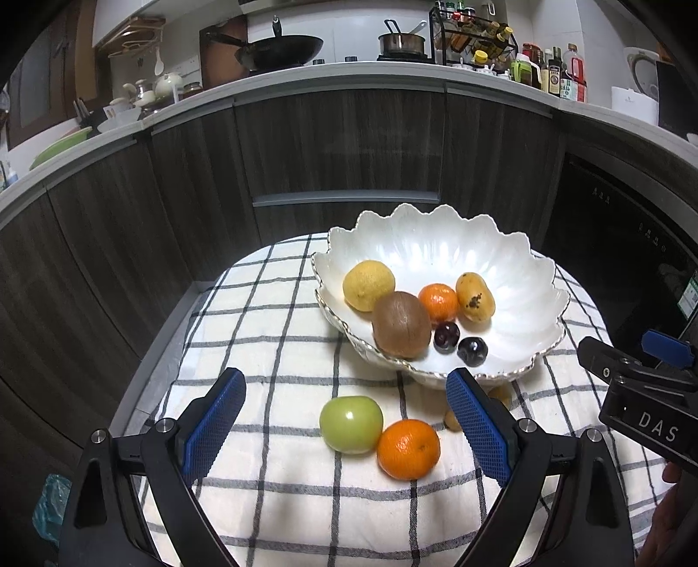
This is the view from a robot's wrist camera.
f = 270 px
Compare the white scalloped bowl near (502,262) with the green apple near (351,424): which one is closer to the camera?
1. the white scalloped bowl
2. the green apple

2. the green apple

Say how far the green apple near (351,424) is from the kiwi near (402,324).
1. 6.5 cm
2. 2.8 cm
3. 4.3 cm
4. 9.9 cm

4. 9.9 cm

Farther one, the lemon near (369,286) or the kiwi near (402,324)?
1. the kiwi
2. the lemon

2. the lemon

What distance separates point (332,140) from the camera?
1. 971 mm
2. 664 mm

2. 664 mm

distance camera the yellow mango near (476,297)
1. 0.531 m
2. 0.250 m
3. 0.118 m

2. 0.250 m

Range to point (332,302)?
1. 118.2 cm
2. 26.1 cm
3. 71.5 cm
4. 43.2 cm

2. 26.1 cm

